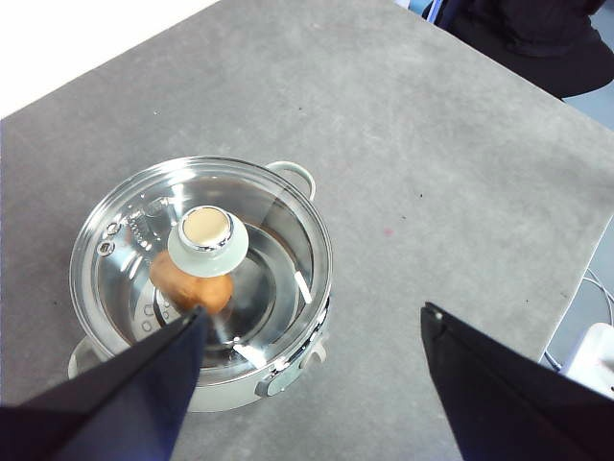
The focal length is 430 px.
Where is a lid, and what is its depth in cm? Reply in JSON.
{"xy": [218, 234], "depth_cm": 37.1}
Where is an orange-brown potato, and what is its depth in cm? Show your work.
Location: (188, 290)
Endpoints: (149, 270), (227, 301)
Span in pixels = √((227 − 149)² + (301 − 270)²) = 84 px
Actual span ≈ 8.8 cm
Distance = focal length × actual span ÷ span in pixels = 430 × 8.8 ÷ 84 = 45.0 cm
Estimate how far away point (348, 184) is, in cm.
65.7
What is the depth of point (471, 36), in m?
1.45
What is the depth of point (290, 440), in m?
0.48
